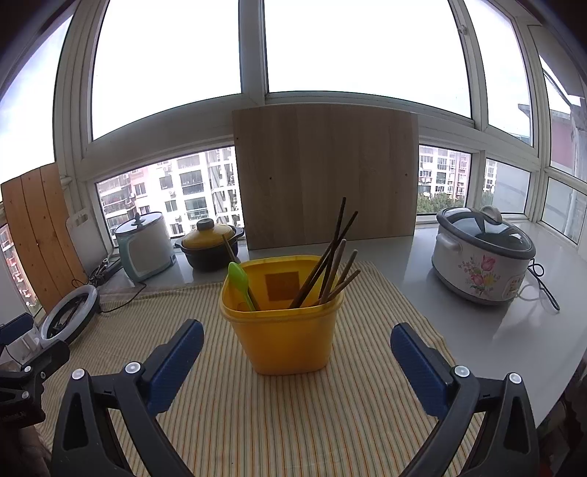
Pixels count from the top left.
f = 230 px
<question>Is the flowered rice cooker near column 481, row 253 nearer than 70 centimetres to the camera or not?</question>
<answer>yep</answer>
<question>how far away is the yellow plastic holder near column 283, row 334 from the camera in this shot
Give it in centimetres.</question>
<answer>23.5 centimetres</answer>
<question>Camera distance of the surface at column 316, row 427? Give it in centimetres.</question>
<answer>21.8 centimetres</answer>
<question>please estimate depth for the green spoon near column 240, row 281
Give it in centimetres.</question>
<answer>28.1 centimetres</answer>
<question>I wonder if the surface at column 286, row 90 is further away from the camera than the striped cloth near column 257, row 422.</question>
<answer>yep</answer>
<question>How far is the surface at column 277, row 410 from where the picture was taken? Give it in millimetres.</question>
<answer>244 millimetres</answer>
